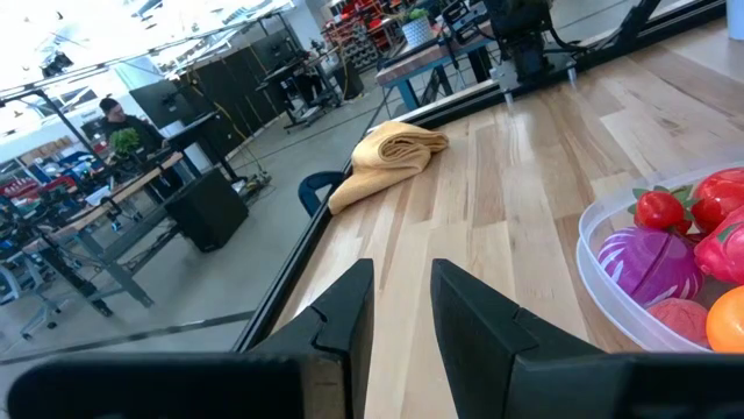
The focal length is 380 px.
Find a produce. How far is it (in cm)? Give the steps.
Position in the image: (657, 262)
Endpoints: (628, 292), (678, 237)
Apparent size = sqrt((678 - 628)**2 + (292 - 237)**2) = 74 px
Physical size ~ 4.4 cm
Distance = focal length * physical size / apparent size = 380 * 4.4 / 74 = 22.6 cm
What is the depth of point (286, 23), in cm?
523.4
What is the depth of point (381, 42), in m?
5.425
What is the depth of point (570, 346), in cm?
6.0
